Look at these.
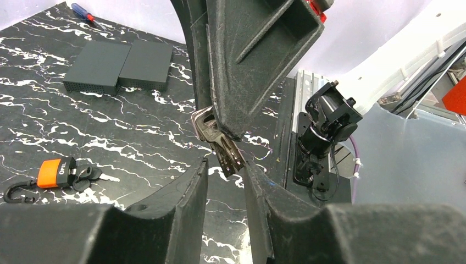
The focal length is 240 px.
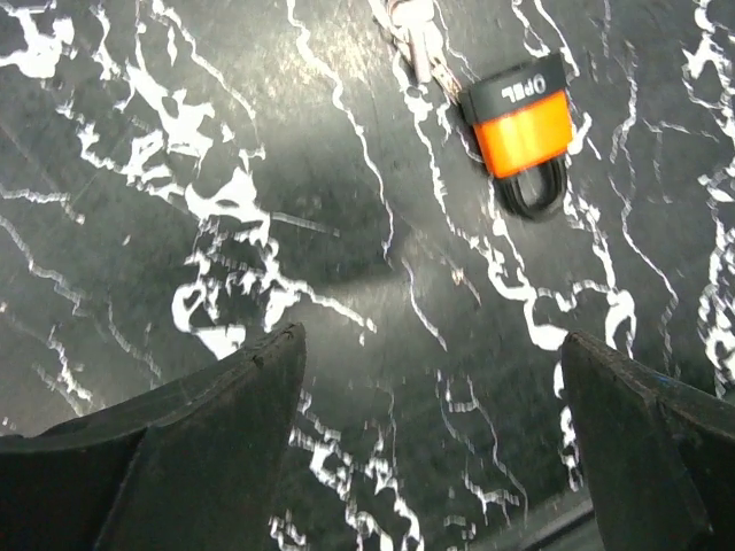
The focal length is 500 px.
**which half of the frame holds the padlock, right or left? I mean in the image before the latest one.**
Left

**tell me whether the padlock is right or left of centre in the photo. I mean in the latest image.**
Right

